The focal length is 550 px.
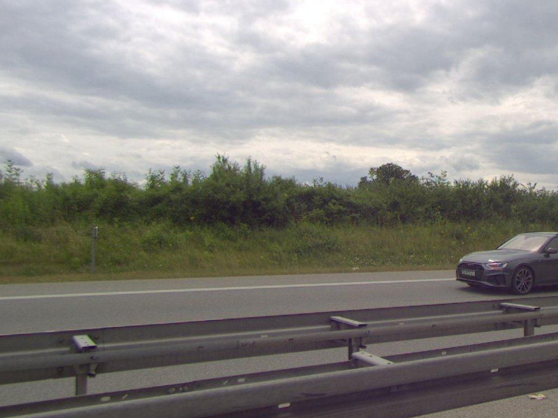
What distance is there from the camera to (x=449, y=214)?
88.0ft

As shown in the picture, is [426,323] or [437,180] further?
[437,180]

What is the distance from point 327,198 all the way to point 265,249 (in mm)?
5424

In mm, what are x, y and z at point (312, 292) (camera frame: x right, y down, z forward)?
(722, 1691, 11530)

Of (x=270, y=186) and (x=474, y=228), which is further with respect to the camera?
(x=474, y=228)

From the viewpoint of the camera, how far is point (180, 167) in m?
23.9

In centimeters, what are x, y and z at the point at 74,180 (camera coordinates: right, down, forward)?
(-779, -104, 2321)

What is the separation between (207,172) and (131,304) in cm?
1358

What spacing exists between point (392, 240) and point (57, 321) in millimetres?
16176

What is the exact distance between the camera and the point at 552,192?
29429 millimetres

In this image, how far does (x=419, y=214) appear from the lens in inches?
1021

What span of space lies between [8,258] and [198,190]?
673 centimetres

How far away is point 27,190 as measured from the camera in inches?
808

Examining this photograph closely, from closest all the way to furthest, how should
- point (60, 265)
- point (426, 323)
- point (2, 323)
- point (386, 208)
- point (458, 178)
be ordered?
point (426, 323) < point (2, 323) < point (60, 265) < point (386, 208) < point (458, 178)

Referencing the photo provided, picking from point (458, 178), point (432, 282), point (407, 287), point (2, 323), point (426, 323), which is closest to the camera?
point (426, 323)

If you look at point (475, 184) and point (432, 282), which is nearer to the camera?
point (432, 282)

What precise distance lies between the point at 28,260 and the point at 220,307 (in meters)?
9.95

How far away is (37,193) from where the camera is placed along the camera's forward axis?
20.5m

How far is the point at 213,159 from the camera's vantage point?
23.3 metres

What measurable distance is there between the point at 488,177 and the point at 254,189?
48.8ft

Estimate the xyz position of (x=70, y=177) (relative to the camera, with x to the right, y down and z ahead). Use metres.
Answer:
(-8.06, -1.21, 23.58)

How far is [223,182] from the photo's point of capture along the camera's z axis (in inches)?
902

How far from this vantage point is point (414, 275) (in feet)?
48.4
